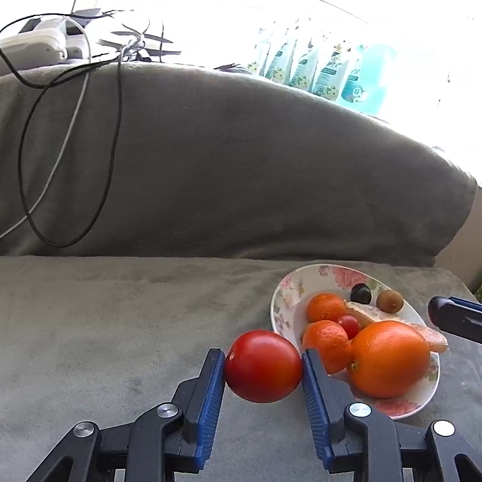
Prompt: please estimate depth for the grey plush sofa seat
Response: 16.8 cm

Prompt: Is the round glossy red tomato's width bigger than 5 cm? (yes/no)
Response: No

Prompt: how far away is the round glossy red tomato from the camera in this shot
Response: 10.5 cm

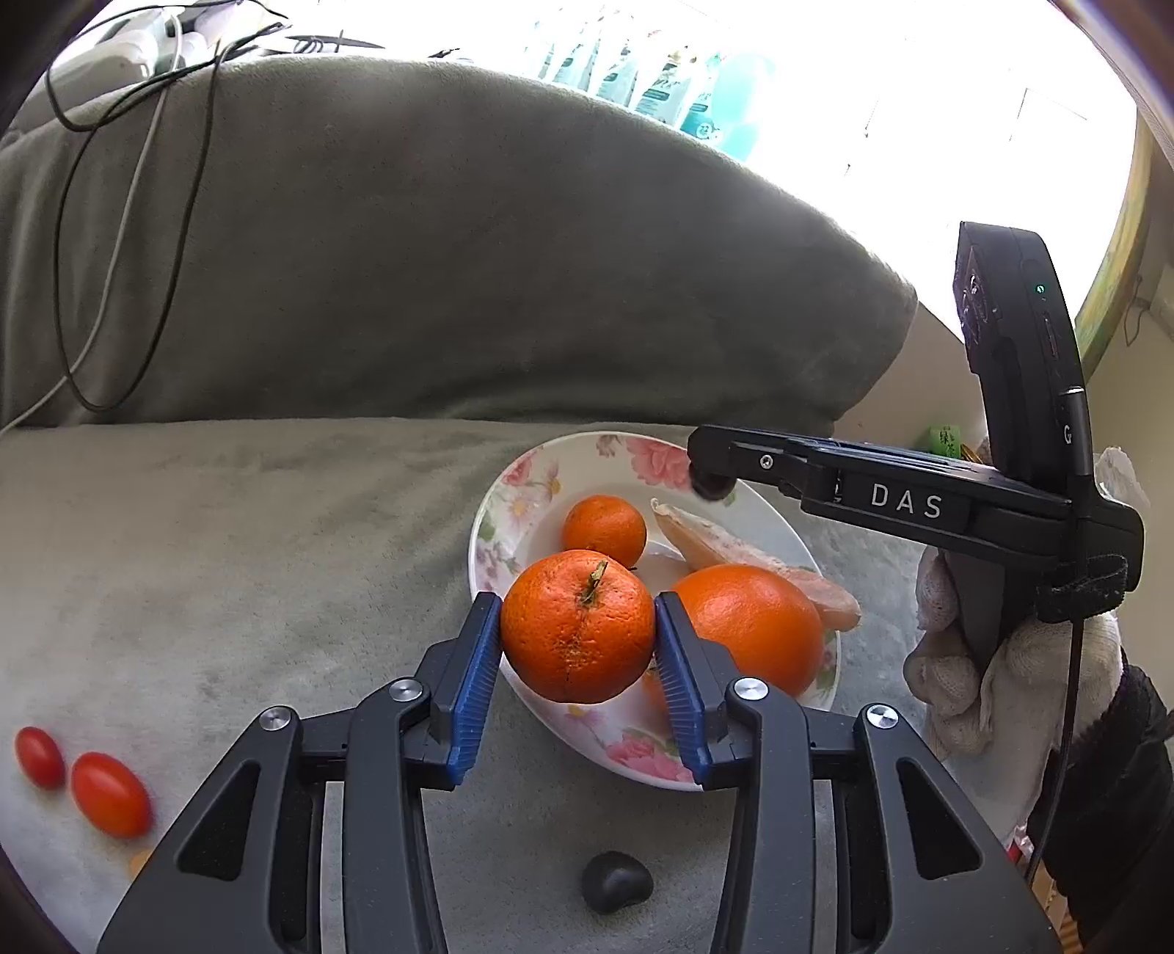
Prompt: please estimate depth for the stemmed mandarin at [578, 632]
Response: 9.7 cm

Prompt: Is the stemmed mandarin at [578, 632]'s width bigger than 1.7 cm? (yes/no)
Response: Yes

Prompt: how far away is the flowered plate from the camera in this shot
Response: 19.1 cm

